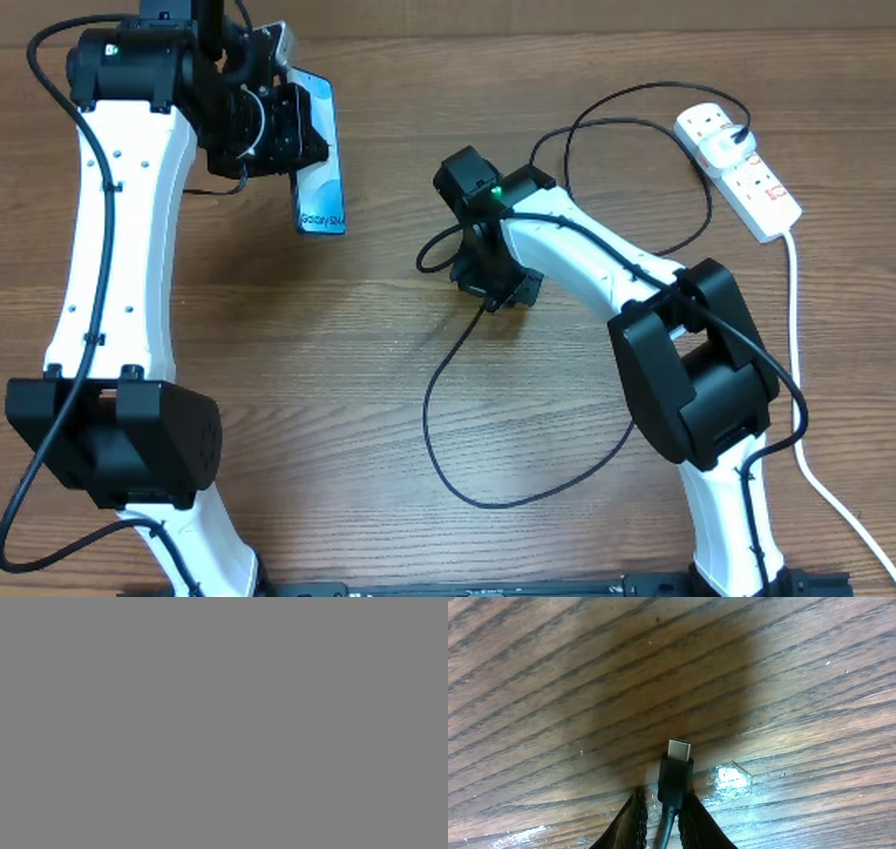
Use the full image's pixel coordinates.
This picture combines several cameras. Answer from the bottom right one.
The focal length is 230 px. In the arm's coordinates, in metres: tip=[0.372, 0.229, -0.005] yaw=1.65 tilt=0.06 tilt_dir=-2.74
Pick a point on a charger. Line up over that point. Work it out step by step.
Charger: pixel (676, 765)
Where the gripper would land: (669, 805)
Gap right in the picture: about 0.002 m
Gap up in the picture: about 0.023 m
Picture right, in the arm's axes = (cos(yaw), sin(yaw)) = (cos(1.65), sin(1.65)) = (-0.079, 0.997)
Picture up, in the arm's axes = (-sin(yaw), cos(yaw)) = (-0.997, -0.079)
Move = gap right * picture right + gap up * picture up = 0.002 * (-0.079, 0.997) + 0.023 * (-0.997, -0.079) = (-0.023, 0.000) m
Goal = tip + move = (0.372, 0.229) + (-0.023, 0.000) = (0.349, 0.229) m
Length of the move = sqrt((-0.023)^2 + 0.000^2) = 0.023 m
Already lined up (within 0.02 m)? 0.023 >= 0.02, so no
